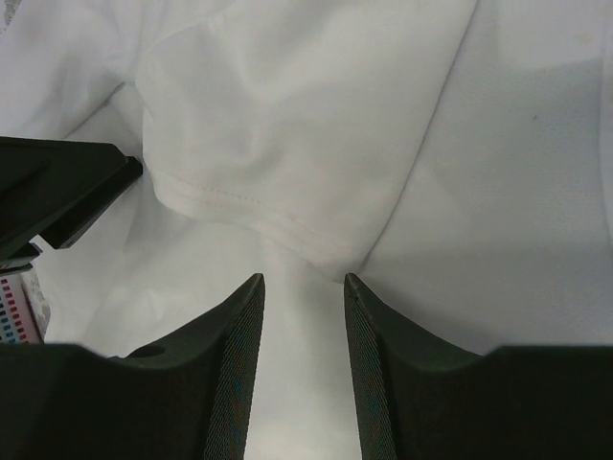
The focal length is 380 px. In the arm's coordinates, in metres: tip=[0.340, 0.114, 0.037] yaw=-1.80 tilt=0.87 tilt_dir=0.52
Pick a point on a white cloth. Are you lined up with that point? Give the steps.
White cloth: at (490, 253)
Spot straight below the gripper: (338, 265)
Gap right in the picture: about 0.060 m
Gap up in the picture: about 0.019 m
Picture right, in the arm's axes = (cos(yaw), sin(yaw)) = (cos(-1.80), sin(-1.80)) = (-0.227, -0.974)
Picture up, in the arm's axes = (-sin(yaw), cos(yaw)) = (0.974, -0.227)
Move = gap right * picture right + gap up * picture up = 0.060 * (-0.227, -0.974) + 0.019 * (0.974, -0.227) = (0.005, -0.063) m
Goal = tip + move = (0.340, 0.114) + (0.005, -0.063) = (0.345, 0.051) m
Length of the move = sqrt(0.005^2 + (-0.063)^2) = 0.063 m
Lined up (within 0.02 m)? 0.063 >= 0.02, so no
